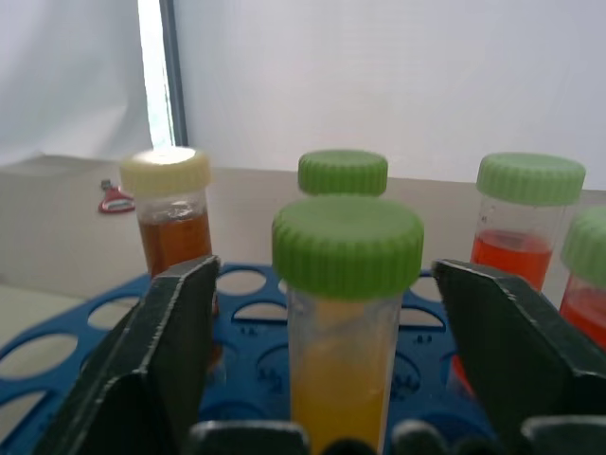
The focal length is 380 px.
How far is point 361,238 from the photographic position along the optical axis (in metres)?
0.075

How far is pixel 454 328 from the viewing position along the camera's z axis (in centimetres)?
9.4

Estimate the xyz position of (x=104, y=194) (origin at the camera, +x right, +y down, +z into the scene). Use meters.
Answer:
(-0.272, -0.045, 0.519)

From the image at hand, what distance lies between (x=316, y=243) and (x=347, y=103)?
77.0 cm

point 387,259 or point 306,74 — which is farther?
point 306,74

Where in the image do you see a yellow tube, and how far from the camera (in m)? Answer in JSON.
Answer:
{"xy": [343, 379], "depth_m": 0.091}

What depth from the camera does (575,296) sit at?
0.320 ft

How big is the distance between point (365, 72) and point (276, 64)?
0.197 metres

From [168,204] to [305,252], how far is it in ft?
0.279

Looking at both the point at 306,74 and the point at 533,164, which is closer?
the point at 533,164

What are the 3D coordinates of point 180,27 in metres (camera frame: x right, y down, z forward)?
(-0.268, -0.450, 0.836)

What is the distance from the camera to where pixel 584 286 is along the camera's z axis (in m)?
0.091

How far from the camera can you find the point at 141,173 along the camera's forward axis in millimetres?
137

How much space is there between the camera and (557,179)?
0.128 metres

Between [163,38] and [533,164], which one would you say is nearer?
[533,164]

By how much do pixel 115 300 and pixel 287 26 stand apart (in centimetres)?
75.4

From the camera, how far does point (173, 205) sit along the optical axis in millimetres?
144

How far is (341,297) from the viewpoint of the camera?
78mm
